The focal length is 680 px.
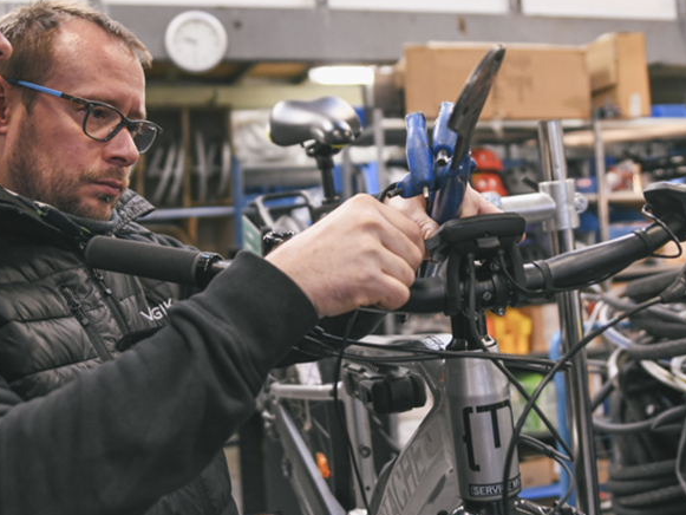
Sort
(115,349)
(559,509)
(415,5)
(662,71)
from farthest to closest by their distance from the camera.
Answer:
(662,71) > (415,5) > (115,349) > (559,509)

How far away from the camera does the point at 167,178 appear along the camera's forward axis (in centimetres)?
468

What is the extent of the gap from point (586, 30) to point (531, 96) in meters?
1.92

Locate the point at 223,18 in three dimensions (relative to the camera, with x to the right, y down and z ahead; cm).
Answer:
(-78, -157, 442)

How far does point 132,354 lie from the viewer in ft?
1.86

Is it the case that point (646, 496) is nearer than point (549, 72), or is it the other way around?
point (646, 496)

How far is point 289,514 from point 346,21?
3.59 m

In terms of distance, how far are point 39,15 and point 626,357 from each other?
1608mm

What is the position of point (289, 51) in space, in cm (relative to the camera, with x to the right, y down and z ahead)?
(-36, -139, 454)

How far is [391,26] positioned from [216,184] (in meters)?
1.71

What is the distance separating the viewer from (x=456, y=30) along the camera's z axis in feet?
15.6

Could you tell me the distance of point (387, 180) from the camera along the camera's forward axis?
134 inches

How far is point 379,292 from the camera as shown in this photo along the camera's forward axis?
602mm

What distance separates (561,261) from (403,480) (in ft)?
1.23

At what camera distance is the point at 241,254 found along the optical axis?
0.60 meters

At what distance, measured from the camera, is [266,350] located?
1.87ft

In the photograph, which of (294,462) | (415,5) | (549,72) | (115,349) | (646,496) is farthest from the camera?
(415,5)

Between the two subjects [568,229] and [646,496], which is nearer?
[568,229]

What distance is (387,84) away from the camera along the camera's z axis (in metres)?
3.69

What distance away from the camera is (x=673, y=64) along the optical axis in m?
5.38

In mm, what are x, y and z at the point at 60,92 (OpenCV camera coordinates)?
(-409, -239, 978)

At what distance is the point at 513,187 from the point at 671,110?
3.82 feet

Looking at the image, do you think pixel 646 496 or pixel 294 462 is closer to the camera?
pixel 646 496
